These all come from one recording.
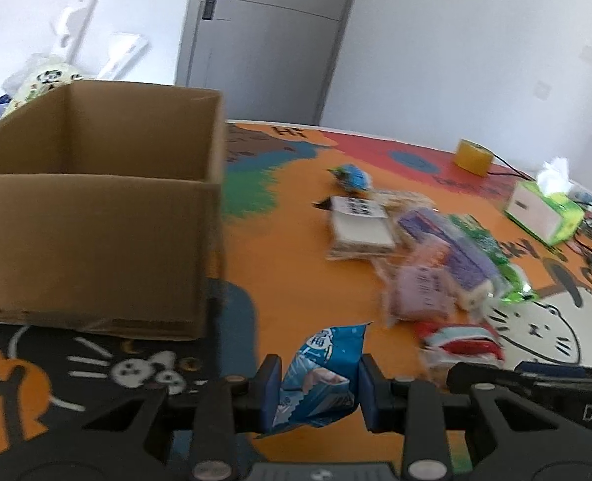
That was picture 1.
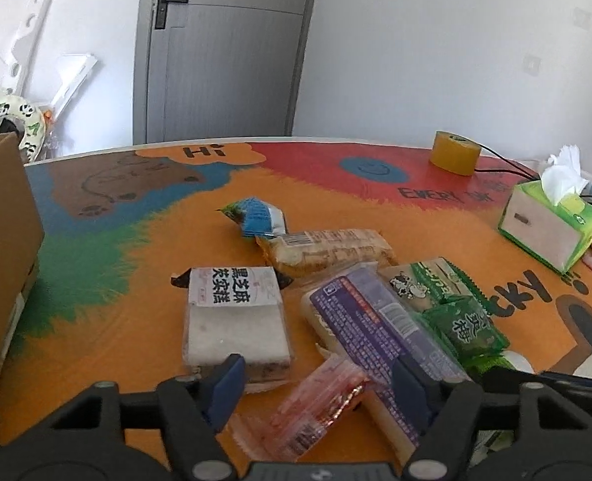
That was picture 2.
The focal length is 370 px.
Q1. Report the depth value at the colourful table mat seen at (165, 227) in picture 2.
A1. The camera is separated from the colourful table mat seen at (165, 227) in picture 2 by 29.3 cm.

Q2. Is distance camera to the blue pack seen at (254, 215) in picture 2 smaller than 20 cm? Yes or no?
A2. no

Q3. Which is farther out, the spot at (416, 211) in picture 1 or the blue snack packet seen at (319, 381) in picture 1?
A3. Checking the spot at (416, 211) in picture 1 against the blue snack packet seen at (319, 381) in picture 1, the farther from the camera turns out to be the spot at (416, 211) in picture 1.

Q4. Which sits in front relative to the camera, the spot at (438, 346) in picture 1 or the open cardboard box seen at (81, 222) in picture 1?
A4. Of the spot at (438, 346) in picture 1 and the open cardboard box seen at (81, 222) in picture 1, the shallower in depth is the open cardboard box seen at (81, 222) in picture 1.

